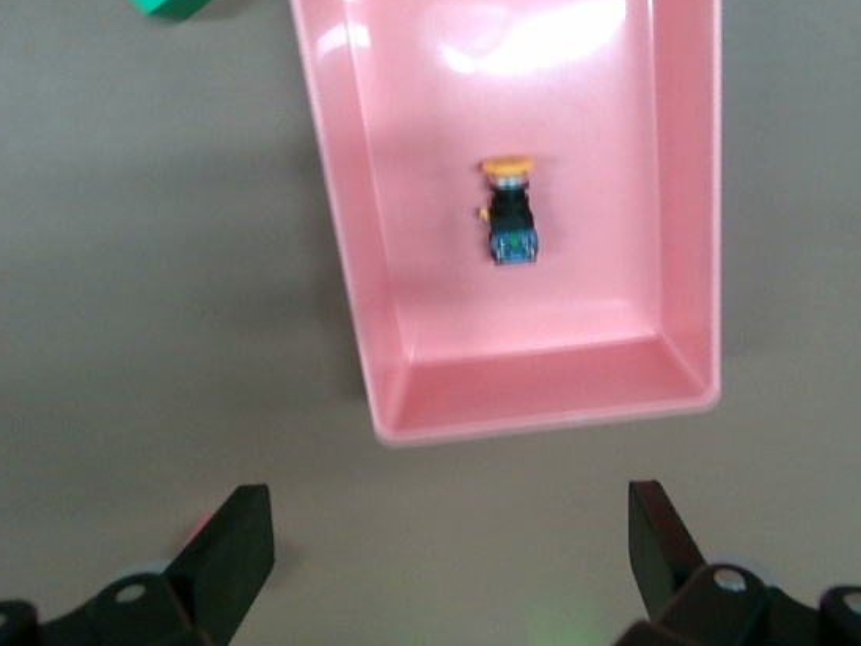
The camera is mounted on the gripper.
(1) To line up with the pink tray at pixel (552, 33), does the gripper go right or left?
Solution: Right.
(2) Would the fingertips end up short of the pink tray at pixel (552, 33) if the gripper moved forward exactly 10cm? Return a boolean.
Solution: True
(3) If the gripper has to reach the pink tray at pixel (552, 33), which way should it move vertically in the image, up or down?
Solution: Up.
